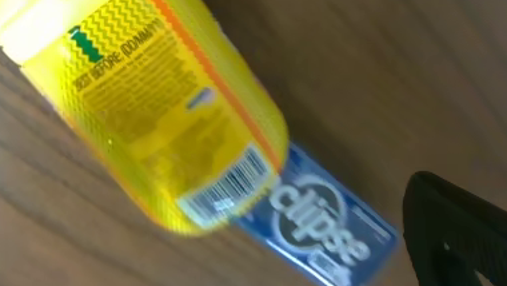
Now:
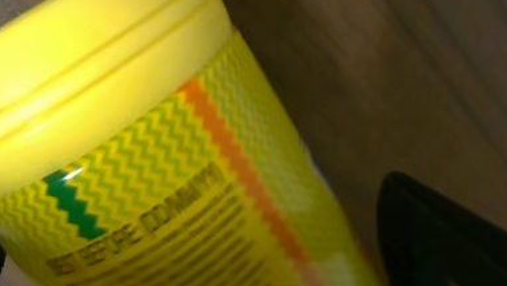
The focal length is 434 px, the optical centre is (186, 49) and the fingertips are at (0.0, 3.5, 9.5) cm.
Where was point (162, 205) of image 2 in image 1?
[131, 40]
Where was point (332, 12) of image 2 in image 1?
out of view
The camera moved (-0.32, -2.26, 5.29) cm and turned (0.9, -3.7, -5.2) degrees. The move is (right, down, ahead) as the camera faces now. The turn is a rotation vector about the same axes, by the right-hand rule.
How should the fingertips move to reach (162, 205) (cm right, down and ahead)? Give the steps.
Match in image 1: (131, 40)
Lens distortion: small
Corrected for the turn = (131, 40) rotated by (-0.9, 3.7, 5.2) degrees = (160, 43)
Disparity in y = 43 - 205 = -162 px
Pixels from centre = 43 - 49 = -6 px
Depth = (focal length * move down - pixels from centre * move ahead) / disparity = (434 * (-2.26) - (-6) * 5.29) / (-162) = (-980.84 - (-31.74)) / (-162) = -949.1 / (-162) = 5.9 cm
Right of the camera = (x - centre x) * depth / focal length = (162 - 186) * 5.9 / 434 = -0.3 cm
Down from the camera = (y - centre y) * depth / focal length = (205 - 49) * 5.9 / 434 = 2.1 cm
From the fingertips = (right, down, depth) - fingertips = (-0.3, 2.1, 5.9) - (0.0, 3.5, 9.5) = (-0.3, -1.4, -3.6) cm
Between the fingers? no
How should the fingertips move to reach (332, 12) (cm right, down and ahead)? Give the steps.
Match in image 1: out of view, so can't triangulate
Depth ~ 12.1 cm
Right of the camera = (x - centre x) * depth / focal length = (332 - 186) * 12.1 / 434 = 4.1 cm
Down from the camera = (y - centre y) * depth / focal length = (12 - 49) * 12.1 / 434 = -1.0 cm
From the fingertips = (right, down, depth) - fingertips = (4.1, -1.0, 12.1) - (0.0, 3.5, 9.5) = (4.1, -4.5, 2.6) cm
Between the fingers? no
